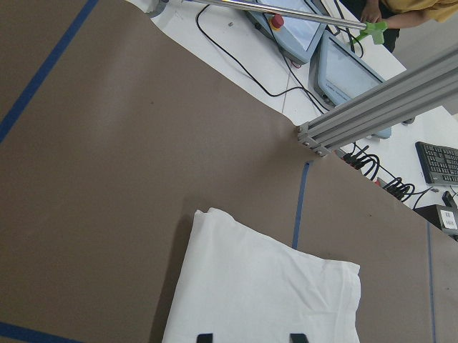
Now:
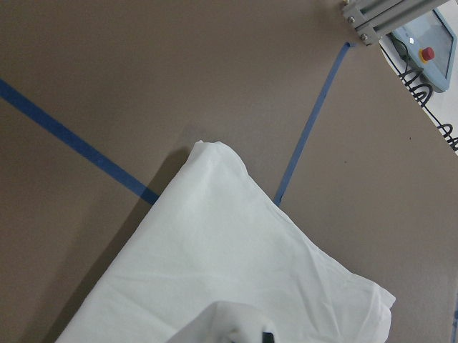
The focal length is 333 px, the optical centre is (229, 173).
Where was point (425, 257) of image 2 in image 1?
[403, 314]
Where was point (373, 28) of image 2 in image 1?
[325, 146]
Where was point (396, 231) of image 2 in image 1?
[376, 304]
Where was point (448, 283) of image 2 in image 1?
[424, 326]
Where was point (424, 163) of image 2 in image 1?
[385, 232]
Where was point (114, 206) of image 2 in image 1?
out of view
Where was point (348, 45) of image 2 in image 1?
[308, 164]
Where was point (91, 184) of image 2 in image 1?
out of view
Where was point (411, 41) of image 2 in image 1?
hidden
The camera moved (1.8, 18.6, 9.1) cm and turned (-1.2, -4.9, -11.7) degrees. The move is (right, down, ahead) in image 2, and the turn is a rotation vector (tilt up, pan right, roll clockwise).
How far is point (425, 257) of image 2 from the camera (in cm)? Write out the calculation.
Same point in image 1: (403, 314)
Lens distortion: small
With the camera's turn undone = (403, 314) rotated by (1.2, 4.9, 11.7) degrees = (405, 348)
Parallax in y = 348 - 257 = 91 px
Pixels from centre = 348 - 173 = 175 px
Depth = (focal length * move down - pixels from centre * move ahead) / parallax = (333 * 18.6 - 175 * 9.1) / 91 = (6193.8 - 1592.5) / 91 = 4601.3 / 91 = 50.6 cm
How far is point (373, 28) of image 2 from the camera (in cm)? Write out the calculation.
Same point in image 1: (325, 146)
Lens distortion: small
With the camera's turn undone = (325, 146) rotated by (1.2, 4.9, 11.7) degrees = (361, 162)
Parallax in y = 162 - 28 = 134 px
Pixels from centre = 162 - 173 = -11 px
Depth = (focal length * move down - pixels from centre * move ahead) / parallax = (333 * 18.6 - (-11) * 9.1) / 134 = (6193.8 - (-100.1)) / 134 = 6293.9 / 134 = 47.0 cm
